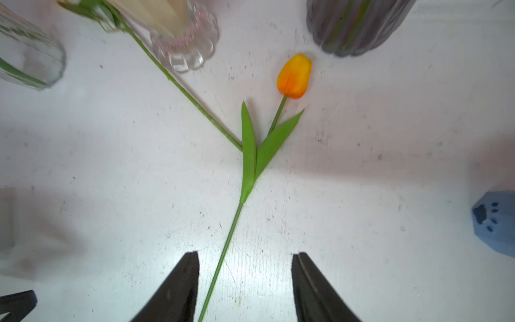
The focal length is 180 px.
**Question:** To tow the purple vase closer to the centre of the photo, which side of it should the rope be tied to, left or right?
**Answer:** Left.

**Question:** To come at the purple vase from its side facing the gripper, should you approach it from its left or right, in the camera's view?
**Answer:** Left.

